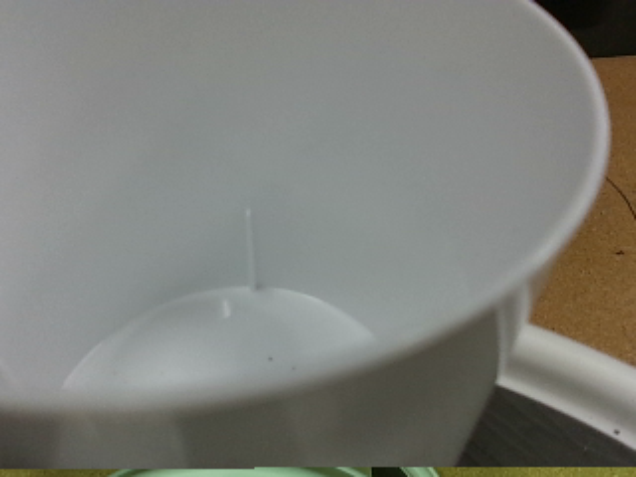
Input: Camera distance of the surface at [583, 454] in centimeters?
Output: Around 14.5cm.
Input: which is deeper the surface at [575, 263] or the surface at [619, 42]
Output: The surface at [619, 42].
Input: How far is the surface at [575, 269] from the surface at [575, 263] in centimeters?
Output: Around 0.8cm.
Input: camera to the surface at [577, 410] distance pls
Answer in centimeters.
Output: Around 15.3cm.
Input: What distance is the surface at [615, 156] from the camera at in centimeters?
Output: Around 65.5cm.
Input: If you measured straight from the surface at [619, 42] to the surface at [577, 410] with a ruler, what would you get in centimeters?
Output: Around 89.4cm.
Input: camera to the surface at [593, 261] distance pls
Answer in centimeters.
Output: Around 50.1cm.
